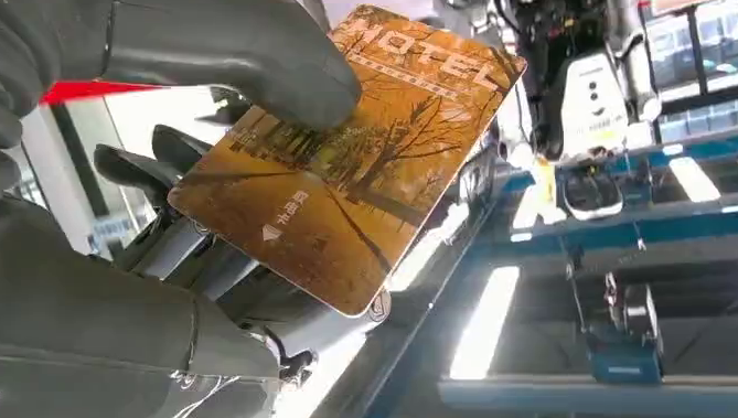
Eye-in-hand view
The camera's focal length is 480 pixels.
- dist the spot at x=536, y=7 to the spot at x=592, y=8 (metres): 0.22
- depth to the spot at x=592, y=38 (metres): 1.85
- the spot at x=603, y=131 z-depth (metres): 1.83
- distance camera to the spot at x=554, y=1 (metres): 1.80
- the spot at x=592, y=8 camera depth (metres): 1.83
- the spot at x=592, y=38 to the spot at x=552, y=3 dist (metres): 0.21
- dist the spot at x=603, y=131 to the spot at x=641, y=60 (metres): 0.38
